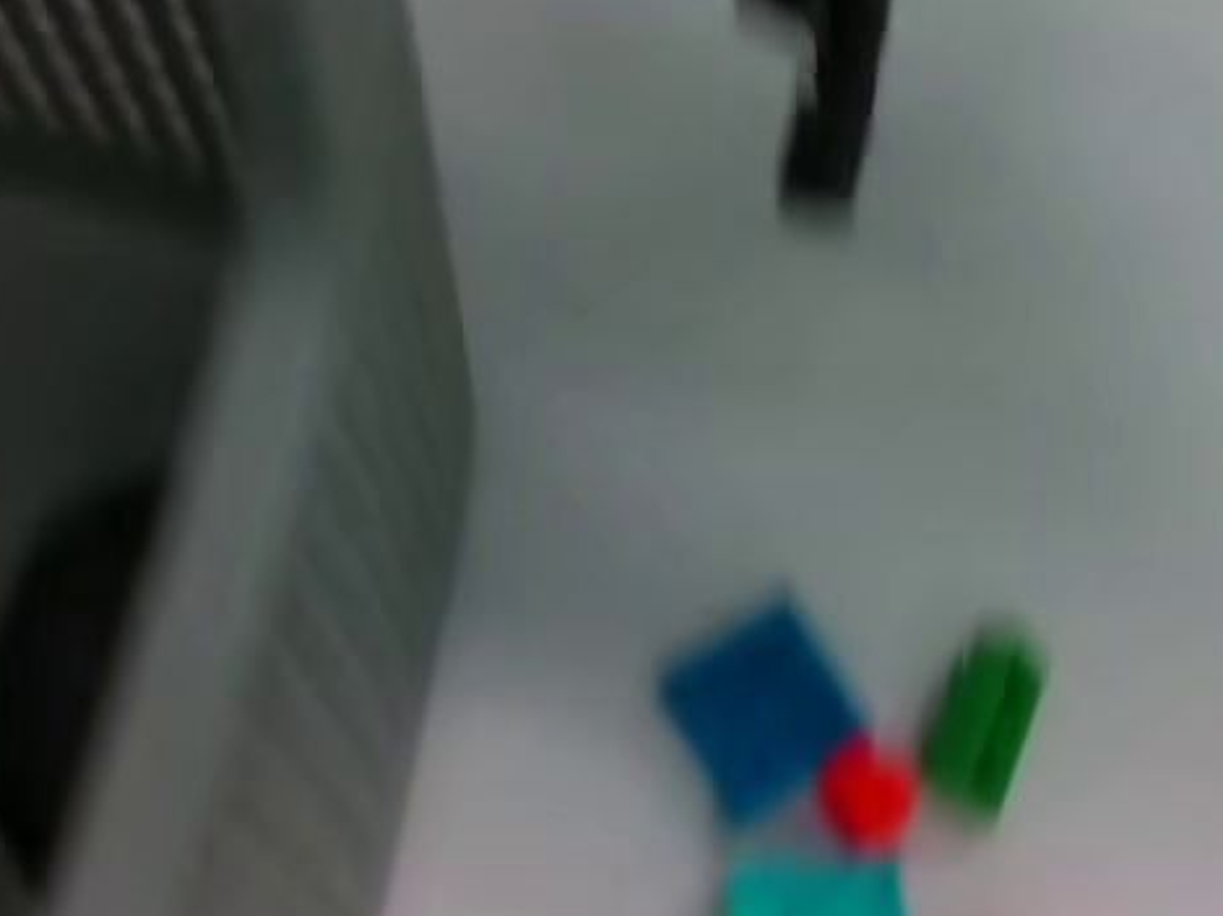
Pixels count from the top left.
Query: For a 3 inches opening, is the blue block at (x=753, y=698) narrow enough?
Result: yep
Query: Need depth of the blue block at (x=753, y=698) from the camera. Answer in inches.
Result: Somewhere near 12.1 inches.
